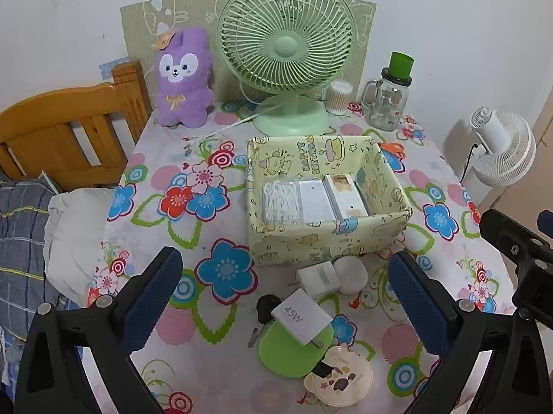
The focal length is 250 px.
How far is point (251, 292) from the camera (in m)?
0.300
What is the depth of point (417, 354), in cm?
23.4
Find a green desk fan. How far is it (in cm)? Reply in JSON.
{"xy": [285, 29], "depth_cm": 31.2}
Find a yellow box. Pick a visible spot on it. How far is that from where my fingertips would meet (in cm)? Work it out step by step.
Where the fingertips would meet: pixel (282, 242), depth ≈ 13.1 cm
Yellow box: pixel (285, 157), depth ≈ 38.5 cm
Ahead = object depth − fingertip depth = 38.5 − 13.1 = 25.4 cm
Right of the fingertips ≈ 0.4 cm
Down from the fingertips ≈ -6.7 cm
Distance = √(ahead² + right² + down²) = √(25.4² + 0.4² + (-6.7)²) = 26.3 cm
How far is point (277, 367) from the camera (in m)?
0.228
